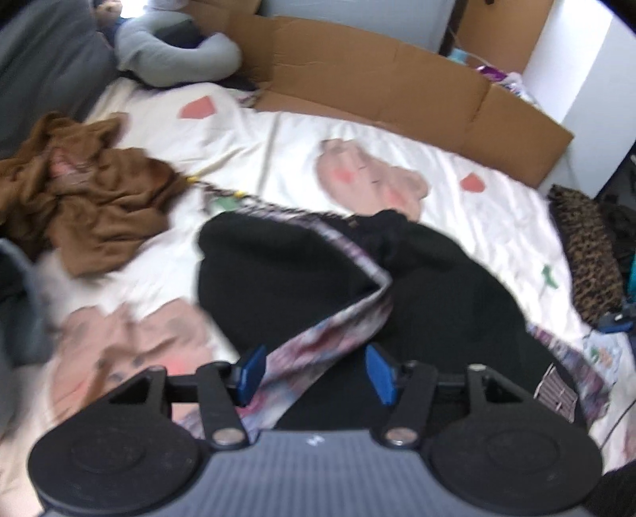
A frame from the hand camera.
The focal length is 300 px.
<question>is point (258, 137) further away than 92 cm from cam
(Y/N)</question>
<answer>N.</answer>
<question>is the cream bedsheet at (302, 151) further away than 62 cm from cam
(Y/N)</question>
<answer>N.</answer>
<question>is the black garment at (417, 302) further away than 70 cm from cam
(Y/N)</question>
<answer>N.</answer>
